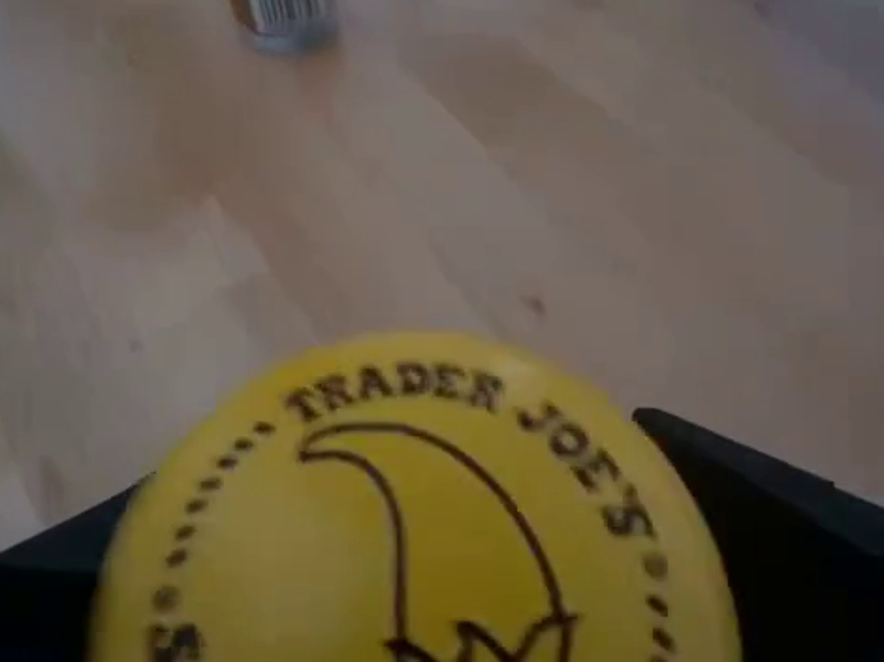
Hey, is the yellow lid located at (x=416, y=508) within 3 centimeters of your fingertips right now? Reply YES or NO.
NO
